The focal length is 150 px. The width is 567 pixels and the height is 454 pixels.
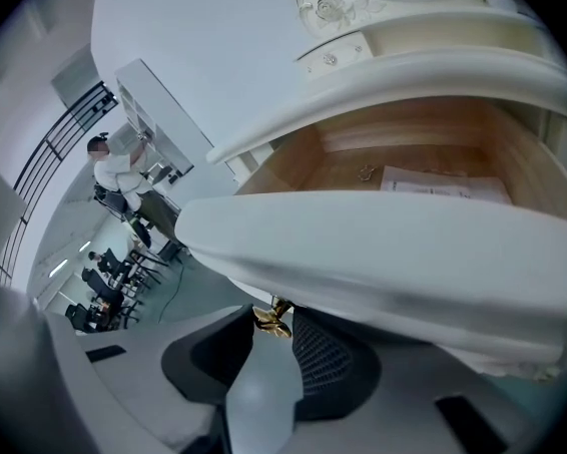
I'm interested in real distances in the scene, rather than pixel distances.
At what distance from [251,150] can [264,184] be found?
10.1 centimetres

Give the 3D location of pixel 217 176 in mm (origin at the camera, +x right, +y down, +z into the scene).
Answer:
(-594, -462, 1264)

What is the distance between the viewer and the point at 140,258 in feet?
5.462

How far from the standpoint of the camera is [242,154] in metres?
0.264

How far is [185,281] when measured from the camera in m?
1.454

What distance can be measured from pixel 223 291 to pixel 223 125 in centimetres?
122.6

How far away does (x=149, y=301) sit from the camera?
1.634m

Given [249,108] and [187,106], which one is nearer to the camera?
[249,108]

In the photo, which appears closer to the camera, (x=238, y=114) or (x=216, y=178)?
(x=238, y=114)

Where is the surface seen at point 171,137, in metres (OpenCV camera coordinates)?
(-0.884, -0.727, 0.927)

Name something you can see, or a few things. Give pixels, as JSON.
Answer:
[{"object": "open cream wooden drawer", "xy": [384, 248]}]

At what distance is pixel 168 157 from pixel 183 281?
1.472 meters

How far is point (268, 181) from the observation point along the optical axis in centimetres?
22.2

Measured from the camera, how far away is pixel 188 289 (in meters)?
1.319

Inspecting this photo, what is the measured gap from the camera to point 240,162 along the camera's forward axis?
0.270 m

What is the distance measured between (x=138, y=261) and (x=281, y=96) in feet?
8.492

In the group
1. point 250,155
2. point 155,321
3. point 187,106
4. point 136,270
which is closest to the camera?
point 250,155

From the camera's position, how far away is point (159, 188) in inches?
76.26
